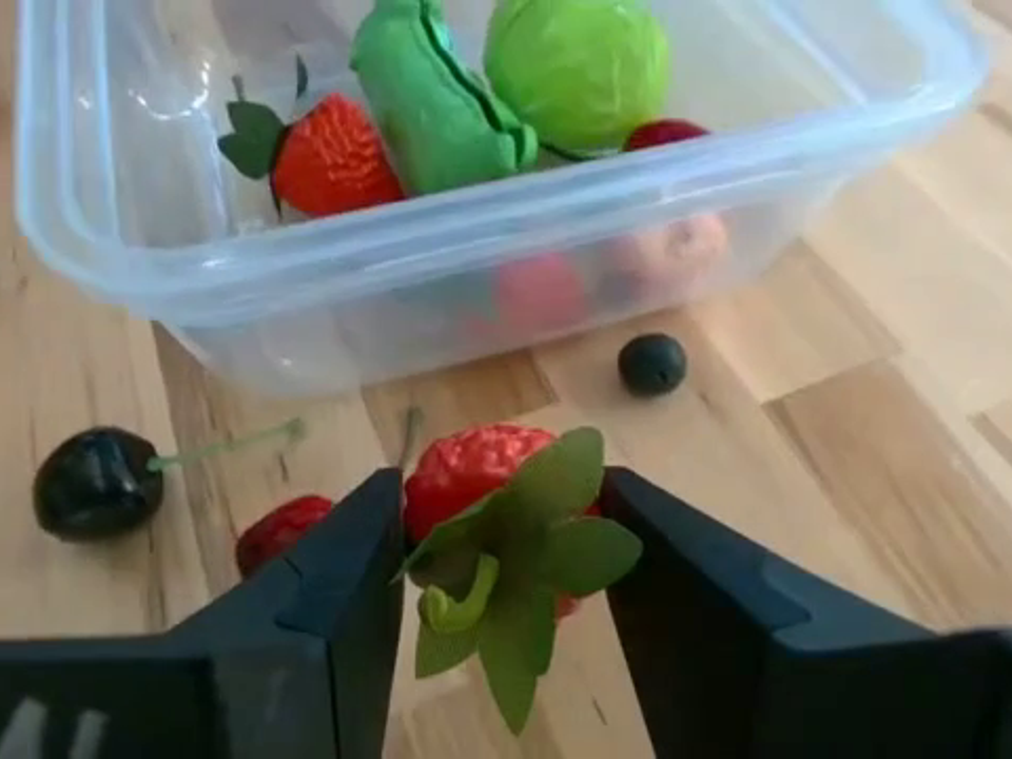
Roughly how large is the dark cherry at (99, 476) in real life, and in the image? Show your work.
True size ≈ 2.2 cm
Endpoints: (99, 426), (99, 538)
Apparent size = 538 - 426 = 112 px
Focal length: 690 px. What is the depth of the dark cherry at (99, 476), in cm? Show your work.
Depth = focal length · true size / apparent size = 690 · 2.2 / 112 = 13.6 cm
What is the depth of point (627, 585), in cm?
8.9
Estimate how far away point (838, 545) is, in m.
0.14
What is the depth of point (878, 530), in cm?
14.6
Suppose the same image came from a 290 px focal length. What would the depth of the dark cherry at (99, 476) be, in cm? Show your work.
Depth = focal length · true size / apparent size = 290 · 2.2 / 112 = 5.7 cm
